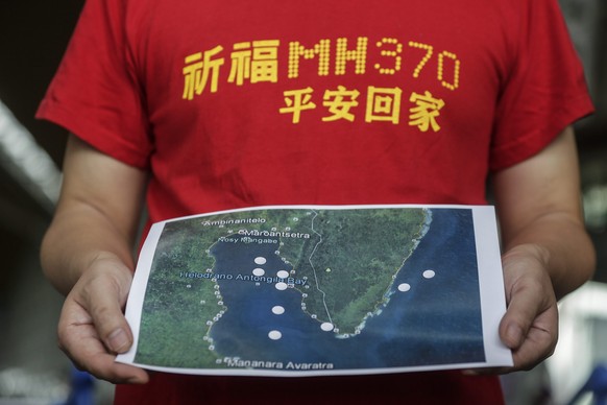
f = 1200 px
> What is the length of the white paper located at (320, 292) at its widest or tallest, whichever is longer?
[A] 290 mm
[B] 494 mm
[A]
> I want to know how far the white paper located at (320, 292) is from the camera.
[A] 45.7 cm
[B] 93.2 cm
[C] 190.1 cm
[B]
